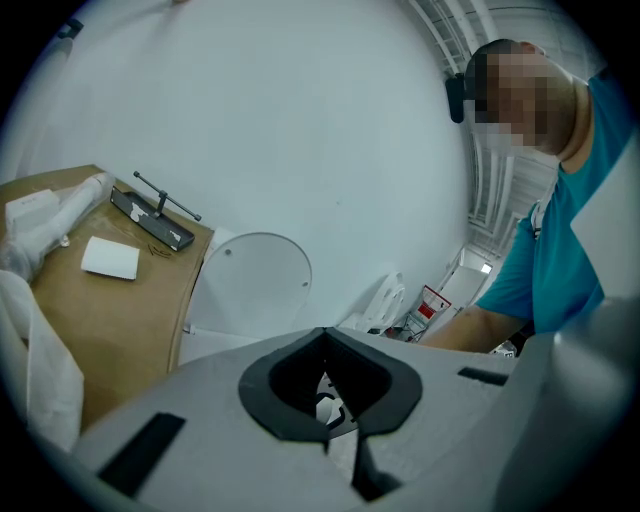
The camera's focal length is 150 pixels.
- spatial distance the surface at x=361, y=185 to the surface at x=450, y=198: 129.2 centimeters
- farther-by the surface at x=341, y=210 vs the lid near x=254, y=284: 30.8 centimeters
- camera range to the surface at x=425, y=319: 197.8 centimeters
